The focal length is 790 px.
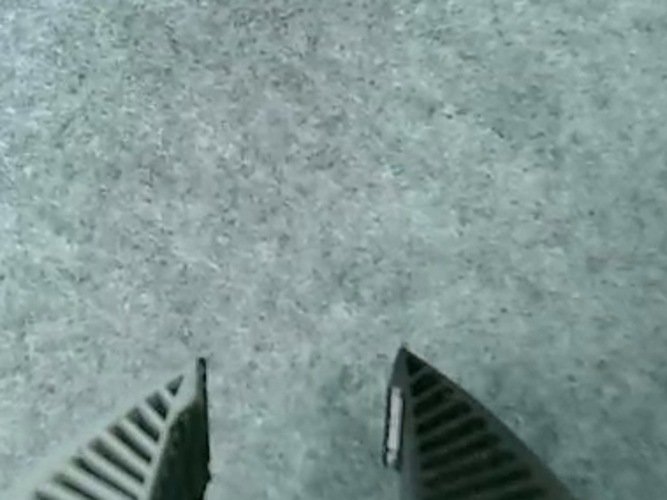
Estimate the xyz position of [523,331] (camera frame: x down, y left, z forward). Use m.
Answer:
(0.016, -0.038, 0.161)

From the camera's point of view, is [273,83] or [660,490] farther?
[273,83]

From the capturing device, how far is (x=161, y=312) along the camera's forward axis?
16.2cm

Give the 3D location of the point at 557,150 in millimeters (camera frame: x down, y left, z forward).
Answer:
(-21, -47, 170)

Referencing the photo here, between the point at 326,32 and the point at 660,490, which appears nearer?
the point at 660,490

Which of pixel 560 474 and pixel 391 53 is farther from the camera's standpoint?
pixel 391 53

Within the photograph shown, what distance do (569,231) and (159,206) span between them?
3.37 inches

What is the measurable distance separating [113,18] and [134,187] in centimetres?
4.1

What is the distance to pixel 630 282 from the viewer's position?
6.44 inches

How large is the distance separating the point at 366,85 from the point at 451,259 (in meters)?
0.043

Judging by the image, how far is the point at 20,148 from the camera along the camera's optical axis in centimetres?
17.1

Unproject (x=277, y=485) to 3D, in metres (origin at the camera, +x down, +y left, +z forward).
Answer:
(0.046, 0.011, 0.154)

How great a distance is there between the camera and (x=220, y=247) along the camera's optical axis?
0.543ft

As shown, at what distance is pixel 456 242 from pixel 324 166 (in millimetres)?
32

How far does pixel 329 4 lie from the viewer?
179mm

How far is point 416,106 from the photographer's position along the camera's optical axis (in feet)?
0.568

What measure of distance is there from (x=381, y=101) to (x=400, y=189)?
0.020m

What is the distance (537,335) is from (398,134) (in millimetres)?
50

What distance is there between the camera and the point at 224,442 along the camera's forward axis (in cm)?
15.6

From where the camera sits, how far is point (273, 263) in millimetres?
165

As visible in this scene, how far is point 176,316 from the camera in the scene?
0.162 m
